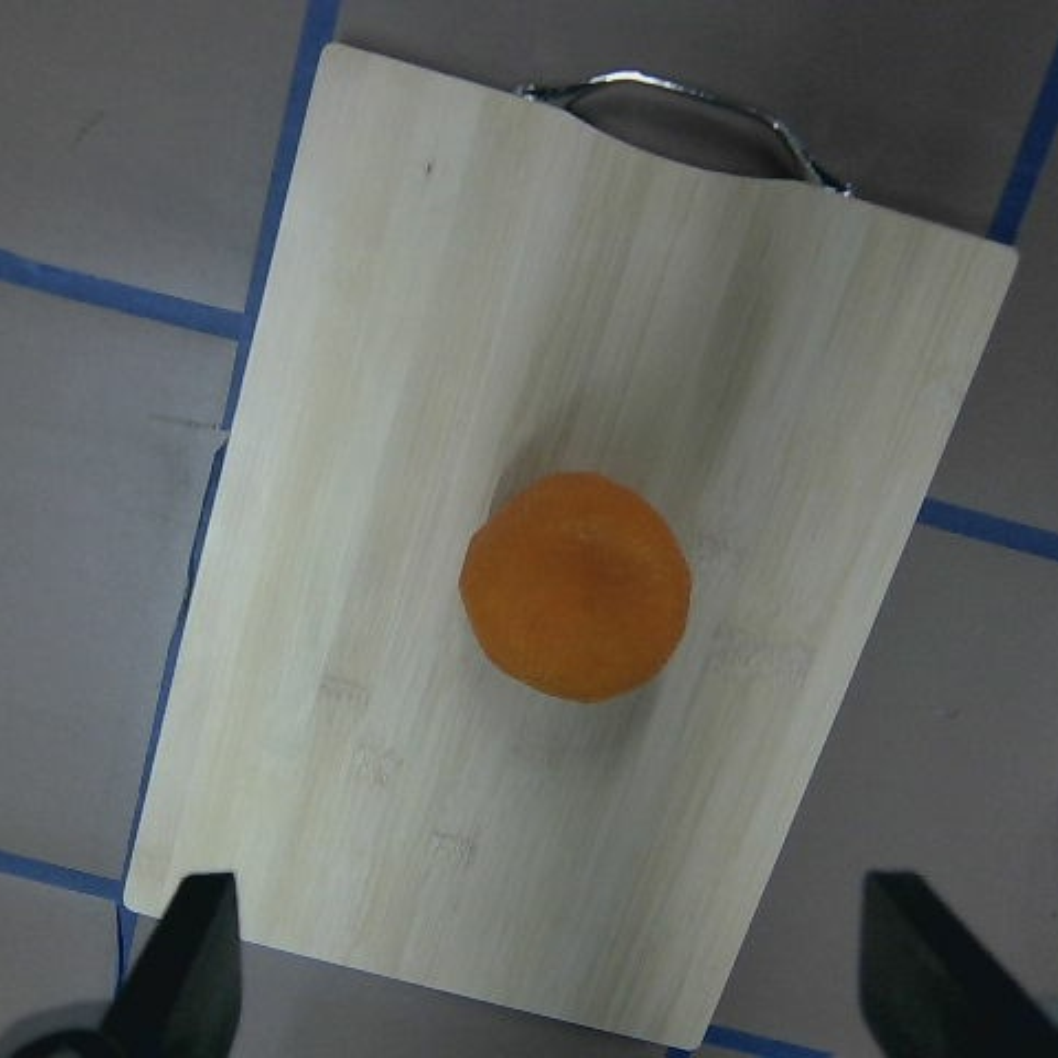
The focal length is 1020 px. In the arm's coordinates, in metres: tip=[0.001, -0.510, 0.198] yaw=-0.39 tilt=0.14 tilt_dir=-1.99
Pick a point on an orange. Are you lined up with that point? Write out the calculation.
Orange: pixel (576, 574)
Going straight down, the gripper lands at: (508, 605)
Gap right in the picture ≈ 0.020 m
Gap up in the picture ≈ 0.009 m
Picture right, in the arm's axes = (cos(yaw), sin(yaw)) = (cos(-0.39), sin(-0.39)) = (0.925, -0.380)
Picture up, in the arm's axes = (-sin(yaw), cos(yaw)) = (0.380, 0.925)
Move = gap right × picture right + gap up × picture up = 0.020 × (0.925, -0.380) + 0.009 × (0.380, 0.925) = (0.022, 0.001) m
Goal = tip + move = (0.001, -0.510) + (0.022, 0.001) = (0.023, -0.509) m
Length of the move = √(0.022² + 0.001²) = 0.022 m
Lined up (within 0.02 m)? 0.022 ≥ 0.02, so no
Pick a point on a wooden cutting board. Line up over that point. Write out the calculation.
Wooden cutting board: pixel (512, 298)
Going straight down, the gripper lands at: (508, 605)
Gap right in the picture ≈ 0.004 m
Gap up in the picture ≈ 0.087 m
Picture right, in the arm's axes = (cos(yaw), sin(yaw)) = (cos(-0.39), sin(-0.39)) = (0.925, -0.380)
Picture up, in the arm's axes = (-sin(yaw), cos(yaw)) = (0.380, 0.925)
Move = gap right × picture right + gap up × picture up = 0.004 × (0.925, -0.380) + 0.087 × (0.380, 0.925) = (0.037, 0.079) m
Goal = tip + move = (0.001, -0.510) + (0.037, 0.079) = (0.038, -0.431) m
Length of the move = √(0.037² + 0.079²) = 0.087 m
Lined up before moving (within 0.02 m)? 0.087 ≥ 0.02, so no
